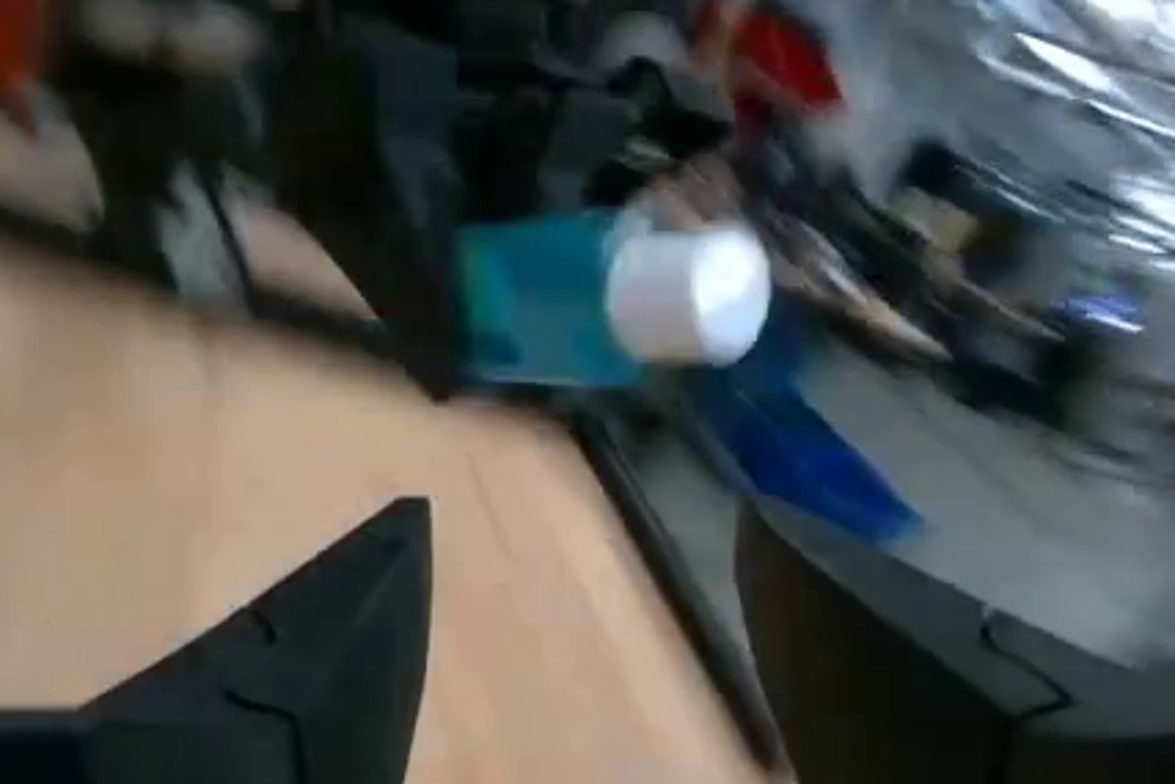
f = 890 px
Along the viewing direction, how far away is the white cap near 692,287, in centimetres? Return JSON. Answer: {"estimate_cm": 16.2}
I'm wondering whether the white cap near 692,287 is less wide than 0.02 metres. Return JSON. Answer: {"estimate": false}
